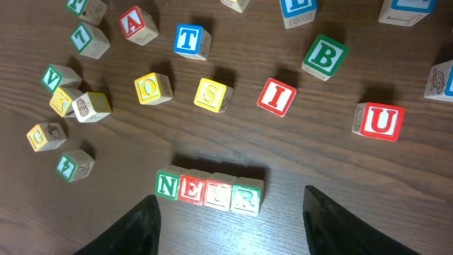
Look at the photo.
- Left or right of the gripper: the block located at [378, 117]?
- Right, I think.
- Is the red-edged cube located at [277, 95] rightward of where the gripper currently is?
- yes
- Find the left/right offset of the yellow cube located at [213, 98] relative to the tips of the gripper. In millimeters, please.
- Estimate: 13 millimeters left.
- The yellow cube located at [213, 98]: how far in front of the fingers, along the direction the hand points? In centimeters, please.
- 16.1 centimeters more.
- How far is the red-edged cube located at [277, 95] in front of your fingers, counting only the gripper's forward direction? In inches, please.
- The red-edged cube located at [277, 95] is 5.7 inches ahead.
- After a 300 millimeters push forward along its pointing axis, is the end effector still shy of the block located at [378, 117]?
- no
